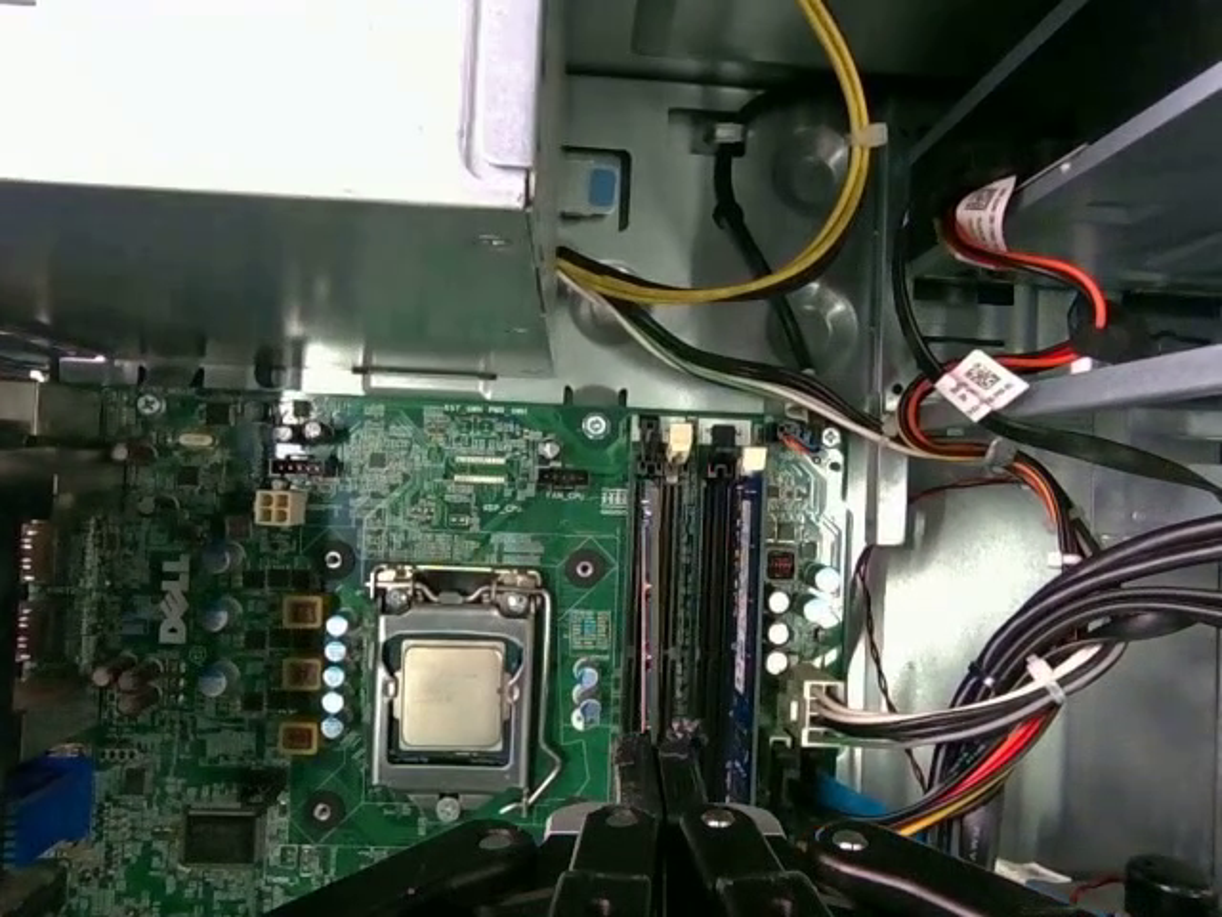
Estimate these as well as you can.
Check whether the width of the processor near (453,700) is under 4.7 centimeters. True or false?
true

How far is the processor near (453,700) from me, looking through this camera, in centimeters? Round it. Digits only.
22

